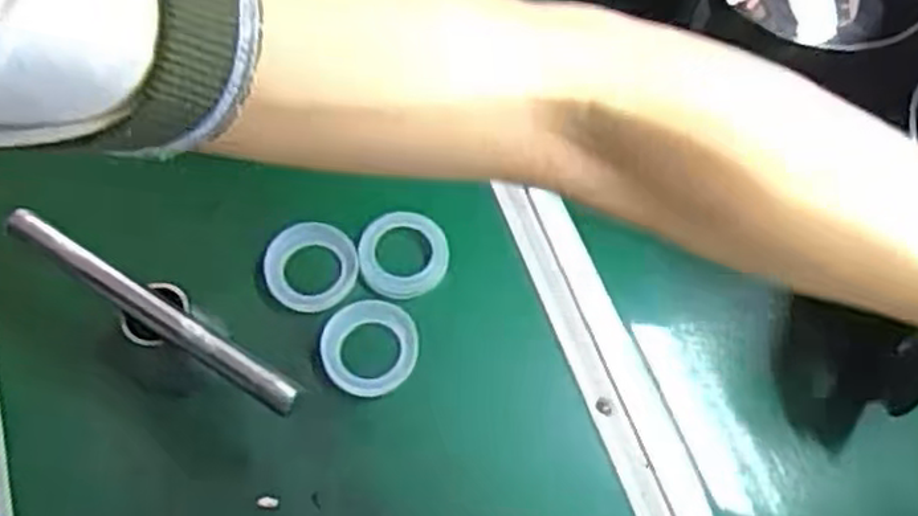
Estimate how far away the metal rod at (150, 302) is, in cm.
49.5
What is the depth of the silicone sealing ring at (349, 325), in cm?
54.9
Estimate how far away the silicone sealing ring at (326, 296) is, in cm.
57.1
